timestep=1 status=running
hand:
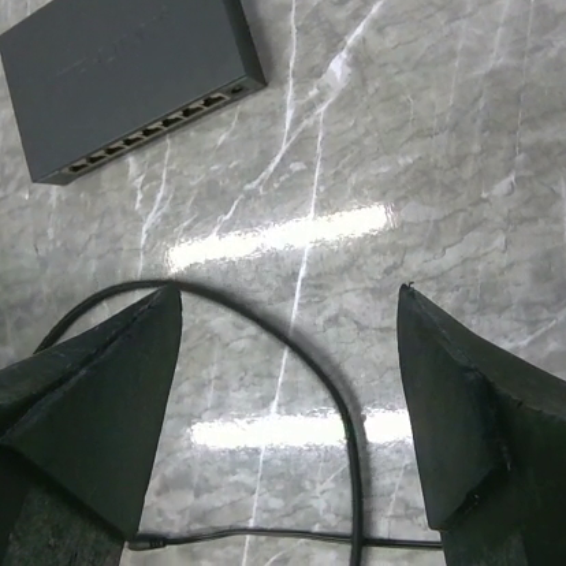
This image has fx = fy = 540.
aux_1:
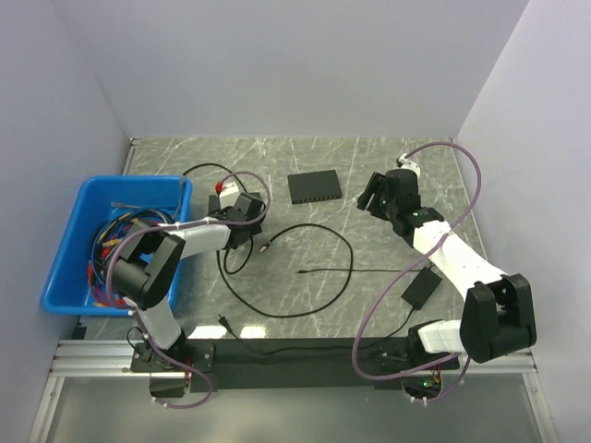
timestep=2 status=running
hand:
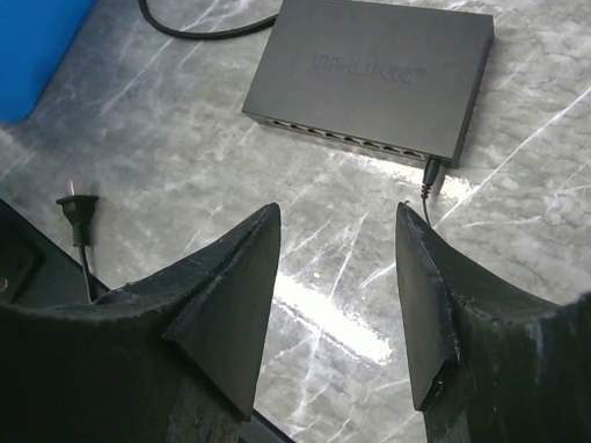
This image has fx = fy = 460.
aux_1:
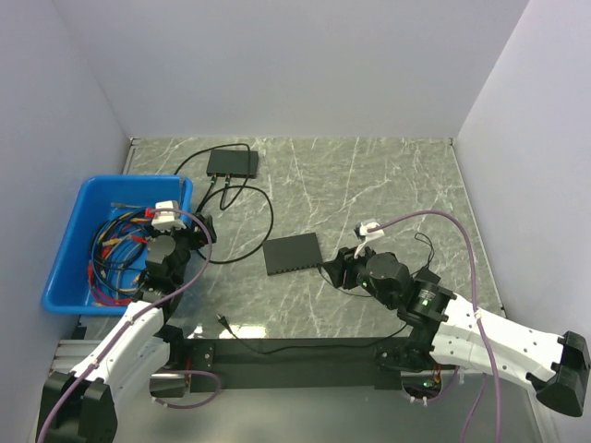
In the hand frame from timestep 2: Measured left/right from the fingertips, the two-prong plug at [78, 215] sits twenty-two centimetres to the left.
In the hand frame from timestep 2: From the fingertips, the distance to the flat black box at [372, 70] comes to eighteen centimetres.
